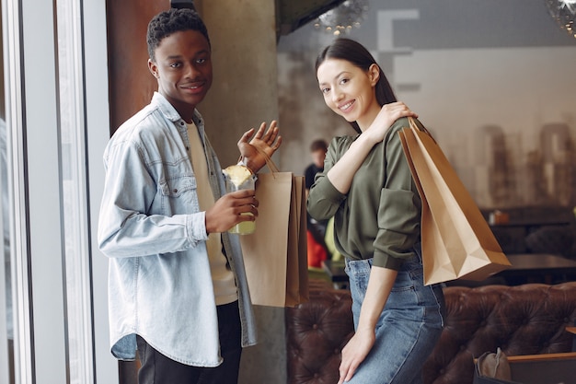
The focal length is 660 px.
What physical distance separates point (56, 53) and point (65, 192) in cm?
53

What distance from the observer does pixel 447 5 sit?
6.74 metres

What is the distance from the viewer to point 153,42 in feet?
5.49

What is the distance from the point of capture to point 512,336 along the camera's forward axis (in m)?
2.98

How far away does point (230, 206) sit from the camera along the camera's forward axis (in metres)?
1.55

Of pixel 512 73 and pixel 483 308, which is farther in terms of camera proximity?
pixel 512 73

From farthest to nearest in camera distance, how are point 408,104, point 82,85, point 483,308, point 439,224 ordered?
point 408,104 > point 483,308 > point 82,85 > point 439,224

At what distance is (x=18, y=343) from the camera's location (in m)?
1.60

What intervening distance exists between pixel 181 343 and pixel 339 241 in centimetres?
47

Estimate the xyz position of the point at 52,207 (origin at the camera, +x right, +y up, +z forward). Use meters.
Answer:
(-0.65, -0.04, 1.83)

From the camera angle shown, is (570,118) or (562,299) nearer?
(562,299)

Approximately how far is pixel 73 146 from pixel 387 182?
4.00 feet

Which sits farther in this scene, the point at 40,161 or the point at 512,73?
the point at 512,73

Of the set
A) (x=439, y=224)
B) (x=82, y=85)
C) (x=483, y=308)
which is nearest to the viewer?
(x=439, y=224)

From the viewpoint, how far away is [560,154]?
6.91m

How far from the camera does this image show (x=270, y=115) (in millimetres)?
3135

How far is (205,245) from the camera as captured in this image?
5.23 feet

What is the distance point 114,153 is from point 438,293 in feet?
2.83

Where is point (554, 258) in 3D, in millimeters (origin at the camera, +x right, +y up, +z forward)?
(1876, -467, 4664)

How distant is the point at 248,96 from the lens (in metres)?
3.12

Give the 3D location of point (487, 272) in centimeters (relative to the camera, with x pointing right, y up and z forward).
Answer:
(46, -19, 154)

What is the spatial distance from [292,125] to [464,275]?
533cm

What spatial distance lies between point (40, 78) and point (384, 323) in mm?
1115
